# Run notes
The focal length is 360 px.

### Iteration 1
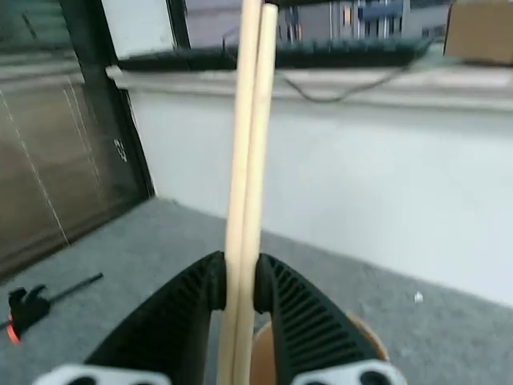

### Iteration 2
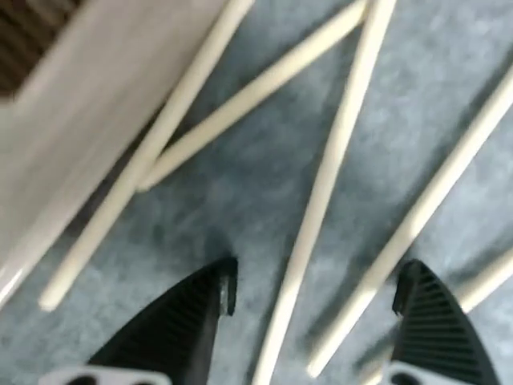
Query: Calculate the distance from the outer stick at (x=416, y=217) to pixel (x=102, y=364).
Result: Best guess: 9.0 cm.
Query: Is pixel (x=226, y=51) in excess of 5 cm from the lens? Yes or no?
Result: yes
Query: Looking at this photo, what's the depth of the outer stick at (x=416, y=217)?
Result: I'd say 10.8 cm.
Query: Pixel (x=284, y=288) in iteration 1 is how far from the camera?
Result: About 10.9 cm.
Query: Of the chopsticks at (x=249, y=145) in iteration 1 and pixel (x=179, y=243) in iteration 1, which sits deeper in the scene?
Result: Pixel (x=179, y=243) in iteration 1, by depth.
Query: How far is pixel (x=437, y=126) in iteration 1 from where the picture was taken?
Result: Roughly 37.3 cm.
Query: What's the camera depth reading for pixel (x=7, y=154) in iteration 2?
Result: Roughly 10.1 cm.
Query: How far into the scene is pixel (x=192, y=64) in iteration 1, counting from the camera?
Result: Around 49.1 cm.
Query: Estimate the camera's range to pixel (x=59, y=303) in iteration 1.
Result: The camera is 49.6 cm from pixel (x=59, y=303) in iteration 1.
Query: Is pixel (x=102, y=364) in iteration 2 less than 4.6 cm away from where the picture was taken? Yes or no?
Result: no
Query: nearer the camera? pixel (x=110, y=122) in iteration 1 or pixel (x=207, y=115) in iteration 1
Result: It looks like pixel (x=207, y=115) in iteration 1 is nearer.
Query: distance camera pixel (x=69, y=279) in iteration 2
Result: Maybe 11.0 cm.
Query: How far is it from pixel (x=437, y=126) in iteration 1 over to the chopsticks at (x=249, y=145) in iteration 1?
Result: It comes to 31.0 cm.
